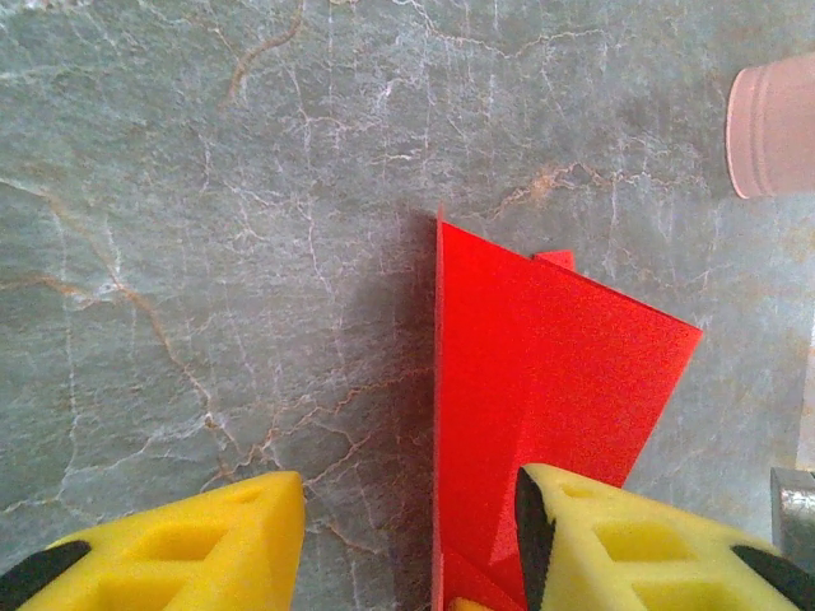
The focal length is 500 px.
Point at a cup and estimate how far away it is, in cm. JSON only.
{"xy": [773, 125], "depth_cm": 31.8}
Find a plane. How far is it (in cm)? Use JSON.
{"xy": [536, 382], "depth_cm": 17.1}
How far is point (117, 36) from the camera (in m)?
0.100
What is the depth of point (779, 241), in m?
0.451
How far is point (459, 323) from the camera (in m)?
0.165
